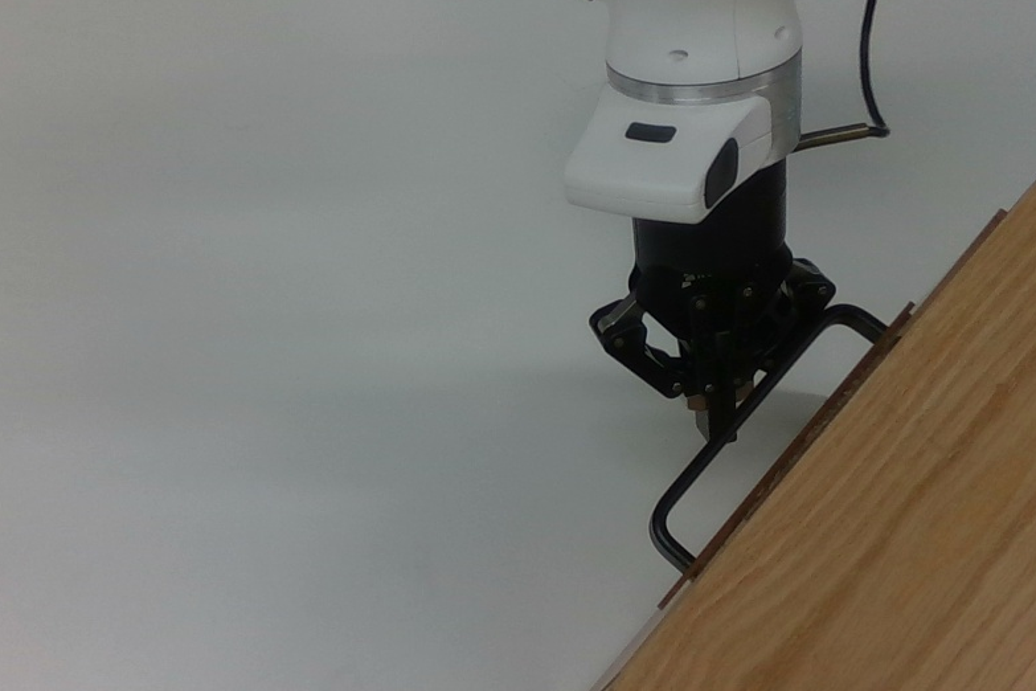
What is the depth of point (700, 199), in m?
0.489
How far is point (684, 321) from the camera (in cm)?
60.2
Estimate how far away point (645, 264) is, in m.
0.583
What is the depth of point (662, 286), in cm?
58.8
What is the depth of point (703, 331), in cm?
60.0
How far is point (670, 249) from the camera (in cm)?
56.2
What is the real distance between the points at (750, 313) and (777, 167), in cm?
8.3
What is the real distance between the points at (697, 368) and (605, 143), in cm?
16.2
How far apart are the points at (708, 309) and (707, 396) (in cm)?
6.2
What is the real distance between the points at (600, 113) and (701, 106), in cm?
4.6
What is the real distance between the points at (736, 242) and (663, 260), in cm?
3.6
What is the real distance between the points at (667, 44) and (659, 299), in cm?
14.3
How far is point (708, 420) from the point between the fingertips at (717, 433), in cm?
2.0
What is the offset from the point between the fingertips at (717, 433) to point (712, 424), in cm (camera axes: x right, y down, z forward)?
-0.7, -0.7, -1.9
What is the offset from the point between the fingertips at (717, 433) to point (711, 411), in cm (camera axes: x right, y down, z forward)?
-0.8, -1.5, -2.3
